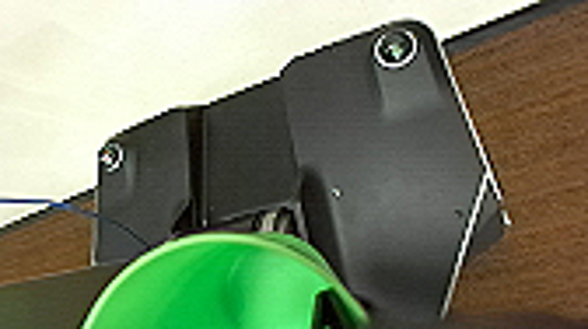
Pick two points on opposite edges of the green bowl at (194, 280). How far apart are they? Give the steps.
Real size ≈ 9.1 cm
Edge pixels: (110, 280), (337, 280)
Size in pixels = 337 - 110 = 227 px
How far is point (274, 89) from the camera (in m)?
0.55
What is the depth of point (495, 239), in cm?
39.1
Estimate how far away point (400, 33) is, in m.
0.43
